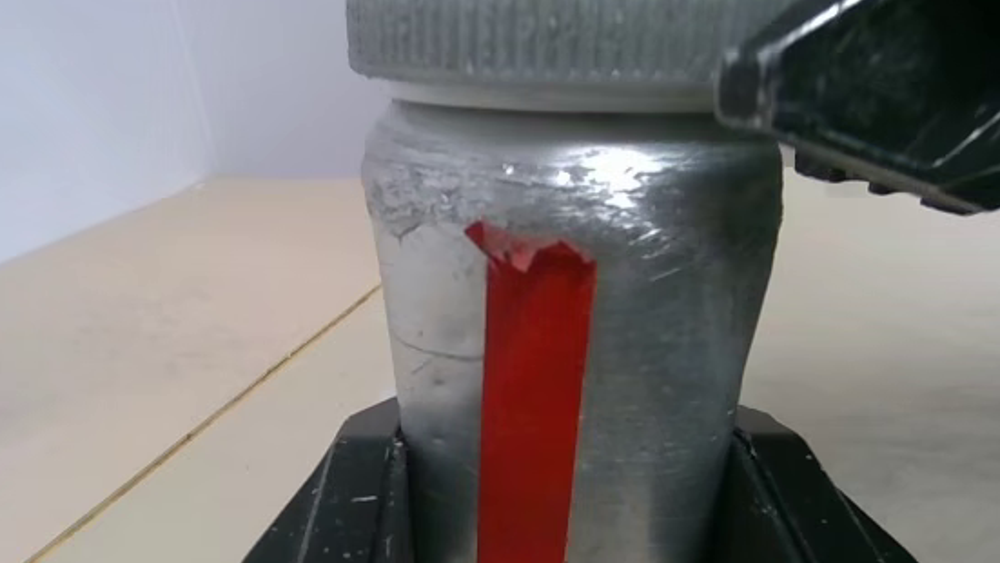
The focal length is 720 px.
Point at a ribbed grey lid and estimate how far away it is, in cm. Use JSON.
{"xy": [639, 35], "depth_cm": 5.5}
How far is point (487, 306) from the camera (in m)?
0.063
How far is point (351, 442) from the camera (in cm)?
7.9
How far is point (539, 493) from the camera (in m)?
0.068
